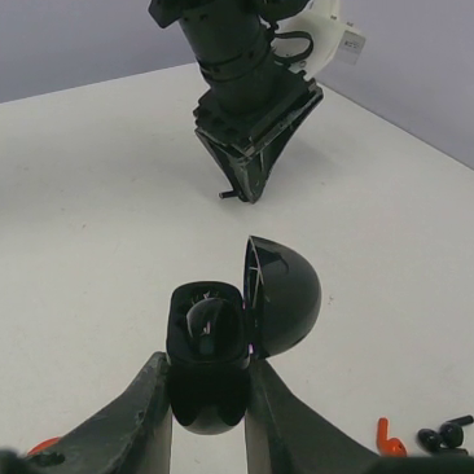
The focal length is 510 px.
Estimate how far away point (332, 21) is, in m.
0.423
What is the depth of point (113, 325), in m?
0.391
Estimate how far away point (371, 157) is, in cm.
58.9
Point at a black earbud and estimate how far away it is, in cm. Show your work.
Position in the image: (444, 440)
Edge pixels: (417, 435), (462, 435)
Apparent size = 462 - 417 = 45 px
Real size ≈ 2.9 cm
Distance = focal length · real size / apparent size = 510 · 2.9 / 45 = 32.9 cm
